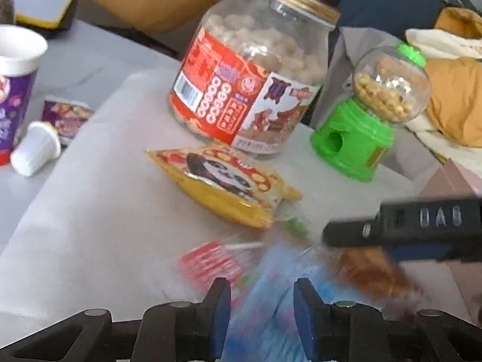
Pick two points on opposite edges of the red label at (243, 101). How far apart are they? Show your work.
Actual span ≈ 10.5 cm
Edge pixels: (180, 70), (294, 126)
Span in the image = √((294 − 180)² + (126 − 70)²) = 127 px
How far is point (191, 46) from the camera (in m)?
0.300
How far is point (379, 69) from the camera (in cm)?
36.0
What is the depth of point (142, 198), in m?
0.224
